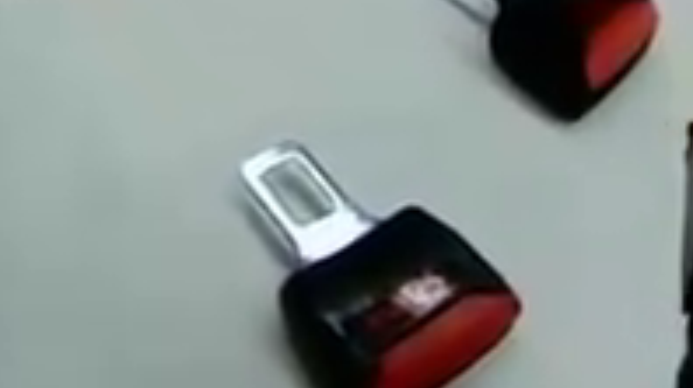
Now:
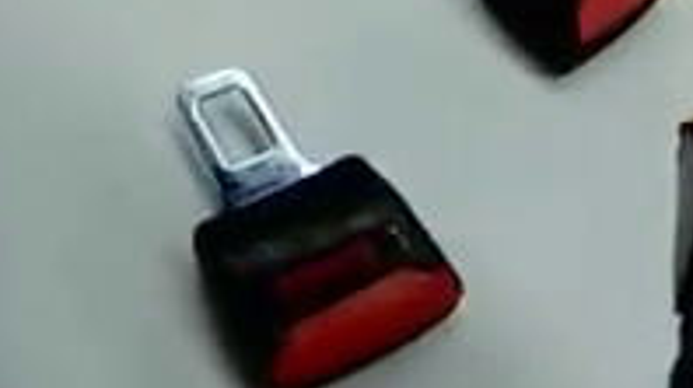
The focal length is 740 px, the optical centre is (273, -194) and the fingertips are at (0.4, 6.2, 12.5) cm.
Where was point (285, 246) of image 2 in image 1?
[366, 289]
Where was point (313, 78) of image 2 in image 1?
[354, 144]
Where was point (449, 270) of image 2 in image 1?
[509, 293]
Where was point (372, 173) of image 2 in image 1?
[431, 219]
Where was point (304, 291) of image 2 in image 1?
[389, 325]
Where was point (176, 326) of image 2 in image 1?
[264, 371]
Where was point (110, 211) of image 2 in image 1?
[183, 277]
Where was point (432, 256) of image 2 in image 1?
[494, 283]
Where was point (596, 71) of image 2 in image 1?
[603, 115]
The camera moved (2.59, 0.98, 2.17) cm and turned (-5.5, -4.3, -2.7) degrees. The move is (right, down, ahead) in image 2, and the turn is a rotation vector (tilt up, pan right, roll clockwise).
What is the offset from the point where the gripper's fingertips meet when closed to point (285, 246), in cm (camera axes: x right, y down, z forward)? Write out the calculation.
Same point in image 1: (366, 289)
Lens distortion: too large to triangulate
Depth by eye: about 13.6 cm
Right of the camera: about 0.2 cm
Down from the camera: about 9.3 cm
Offset = (right, down, depth) - fingertips = (0.2, 9.3, 13.6) - (0.4, 6.2, 12.5) = (-0.2, 3.1, 1.1) cm
Would the fingertips close on that exact spot? no
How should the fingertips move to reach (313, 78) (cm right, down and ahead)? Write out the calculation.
Same point in image 1: (354, 144)
Lens distortion: large, but it mostly cancels out here
With the camera's turn undone = (354, 144) rotated by (5.5, 4.3, 2.7) degrees = (393, 69)
Disparity in x = 393 - 313 = 80 px
Pixels from centre = 393 - 273 = 120 px
Depth = (focal length * move right - pixels from centre * move ahead) / disparity = (740 * 2.59 - 120 * 2.17) / 80 = (1916.6 - 260.4) / 80 = 1656.2 / 80 = 20.7 cm
Right of the camera: about 1.2 cm
Down from the camera: about 8.1 cm
Offset = (right, down, depth) - fingertips = (1.2, 8.1, 20.7) - (0.4, 6.2, 12.5) = (0.8, 1.9, 8.2) cm
Would the fingertips close on that exact spot? no
